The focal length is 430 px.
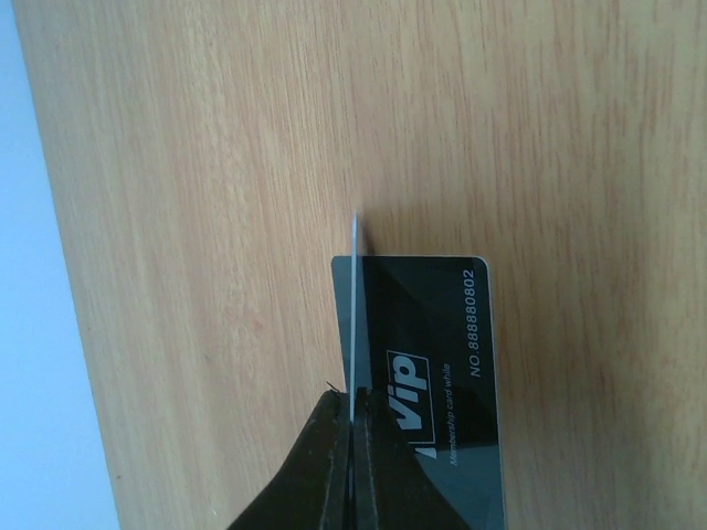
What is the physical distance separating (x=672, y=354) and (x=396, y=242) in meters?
0.065

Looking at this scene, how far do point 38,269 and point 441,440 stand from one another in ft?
1.366

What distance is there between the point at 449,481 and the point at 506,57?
0.108m

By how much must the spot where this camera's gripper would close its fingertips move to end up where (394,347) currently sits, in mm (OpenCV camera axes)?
(12, -9, 29)

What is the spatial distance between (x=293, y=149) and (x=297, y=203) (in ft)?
0.058

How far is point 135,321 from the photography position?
0.944 feet

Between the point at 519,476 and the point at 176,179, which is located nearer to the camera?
the point at 519,476

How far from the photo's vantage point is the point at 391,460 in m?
0.064

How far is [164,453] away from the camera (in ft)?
0.966

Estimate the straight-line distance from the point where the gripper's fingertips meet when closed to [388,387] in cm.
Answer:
3.6

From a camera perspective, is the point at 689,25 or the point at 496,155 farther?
the point at 496,155

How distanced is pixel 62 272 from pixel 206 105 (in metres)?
0.322

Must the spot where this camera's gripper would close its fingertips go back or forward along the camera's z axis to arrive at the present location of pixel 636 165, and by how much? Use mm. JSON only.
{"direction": "back", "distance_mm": 19}

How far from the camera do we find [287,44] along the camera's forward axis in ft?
0.444

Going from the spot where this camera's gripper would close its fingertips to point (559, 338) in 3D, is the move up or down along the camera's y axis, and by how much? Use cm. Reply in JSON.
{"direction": "up", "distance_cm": 1.7}

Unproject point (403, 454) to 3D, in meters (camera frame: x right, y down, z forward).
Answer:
(0.008, 0.029, 0.065)

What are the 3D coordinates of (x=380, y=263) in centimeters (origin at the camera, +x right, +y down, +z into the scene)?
(0.9, 0.0, 12.3)

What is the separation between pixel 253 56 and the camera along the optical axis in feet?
0.488

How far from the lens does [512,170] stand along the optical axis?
93 mm

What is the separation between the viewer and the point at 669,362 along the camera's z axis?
7.8 cm

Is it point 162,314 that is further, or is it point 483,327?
point 162,314

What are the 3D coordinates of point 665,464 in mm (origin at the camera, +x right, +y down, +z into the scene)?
(60, 39, 82)

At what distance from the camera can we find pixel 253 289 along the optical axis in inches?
6.87

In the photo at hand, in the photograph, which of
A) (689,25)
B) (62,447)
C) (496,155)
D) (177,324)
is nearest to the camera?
(689,25)

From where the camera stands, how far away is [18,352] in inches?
15.06

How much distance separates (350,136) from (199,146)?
9.1 centimetres

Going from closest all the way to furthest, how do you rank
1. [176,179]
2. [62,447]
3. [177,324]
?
1. [176,179]
2. [177,324]
3. [62,447]
